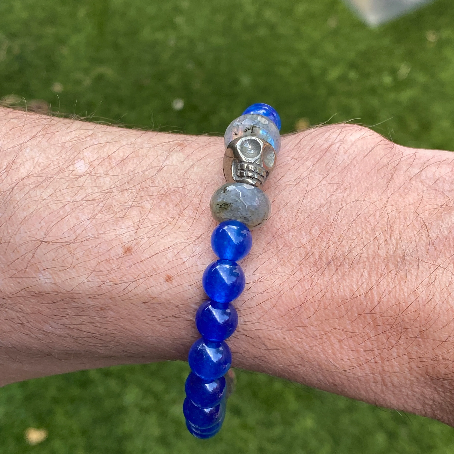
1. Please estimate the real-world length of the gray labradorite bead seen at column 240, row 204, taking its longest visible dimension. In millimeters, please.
Approx. 14 mm.
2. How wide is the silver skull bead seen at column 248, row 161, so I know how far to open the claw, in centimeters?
Approx. 1.2 cm.
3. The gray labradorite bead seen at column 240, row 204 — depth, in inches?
Approx. 5.8 in.
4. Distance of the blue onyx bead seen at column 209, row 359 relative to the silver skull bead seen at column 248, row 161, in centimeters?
Approx. 4.6 cm.
